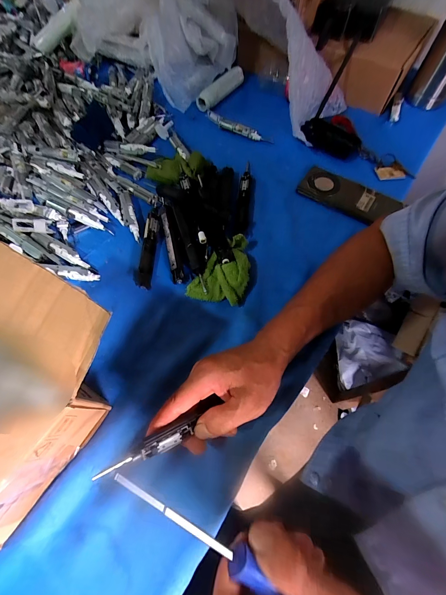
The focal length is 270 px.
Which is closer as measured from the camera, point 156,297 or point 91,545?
point 91,545

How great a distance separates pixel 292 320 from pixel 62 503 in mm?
303

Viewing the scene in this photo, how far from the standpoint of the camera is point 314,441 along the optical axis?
85.3cm

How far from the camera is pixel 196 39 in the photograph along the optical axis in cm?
57.3

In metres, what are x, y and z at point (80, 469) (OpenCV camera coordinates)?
(-0.151, 0.182, 0.283)

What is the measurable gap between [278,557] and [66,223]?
47.3 centimetres

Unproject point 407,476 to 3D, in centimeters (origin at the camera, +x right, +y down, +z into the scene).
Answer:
(20.4, 19.8, 29.6)

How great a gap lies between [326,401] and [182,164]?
2.749ft

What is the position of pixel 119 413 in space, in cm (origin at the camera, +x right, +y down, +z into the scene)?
(-12.1, 13.5, 31.0)

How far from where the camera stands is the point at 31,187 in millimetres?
435

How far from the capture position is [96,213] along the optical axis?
1.415ft

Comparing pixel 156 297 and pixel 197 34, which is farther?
pixel 197 34

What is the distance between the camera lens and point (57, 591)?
0.245m

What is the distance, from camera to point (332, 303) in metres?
0.311

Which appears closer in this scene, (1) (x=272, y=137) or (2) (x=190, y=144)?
(1) (x=272, y=137)

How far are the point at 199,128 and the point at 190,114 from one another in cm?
4.7

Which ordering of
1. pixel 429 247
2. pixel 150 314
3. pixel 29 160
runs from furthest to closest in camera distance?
1. pixel 29 160
2. pixel 150 314
3. pixel 429 247

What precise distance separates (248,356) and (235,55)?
2.111 ft

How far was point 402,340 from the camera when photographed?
83.8cm

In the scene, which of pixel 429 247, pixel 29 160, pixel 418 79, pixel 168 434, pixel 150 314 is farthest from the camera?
pixel 418 79

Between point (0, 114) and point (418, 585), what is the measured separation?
900mm

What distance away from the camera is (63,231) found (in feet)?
1.378

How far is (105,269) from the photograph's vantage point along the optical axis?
15.68 inches
